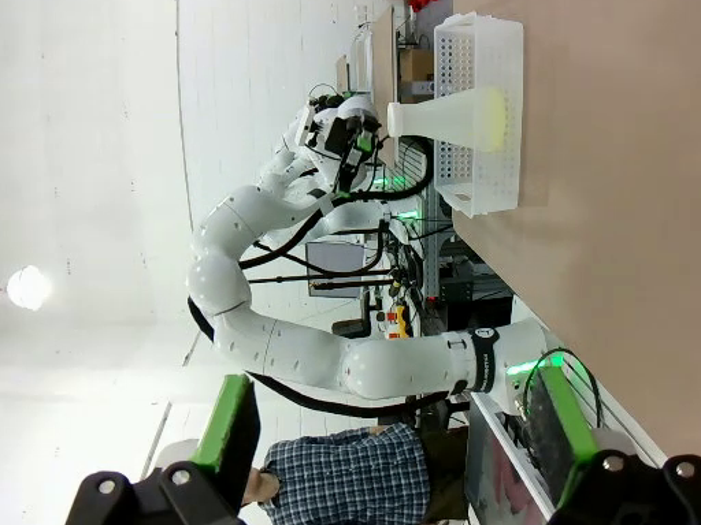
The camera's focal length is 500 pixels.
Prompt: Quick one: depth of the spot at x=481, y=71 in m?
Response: 0.598 metres.

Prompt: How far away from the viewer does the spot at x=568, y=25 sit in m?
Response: 0.486 metres.

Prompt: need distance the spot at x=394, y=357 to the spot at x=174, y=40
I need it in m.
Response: 4.389 metres.

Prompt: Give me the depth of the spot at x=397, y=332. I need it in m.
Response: 2.091 metres.

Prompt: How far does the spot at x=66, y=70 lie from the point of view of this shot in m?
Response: 4.085 metres.

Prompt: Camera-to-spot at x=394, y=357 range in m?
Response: 0.841 metres.

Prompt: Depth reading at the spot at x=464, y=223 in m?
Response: 0.948 metres.

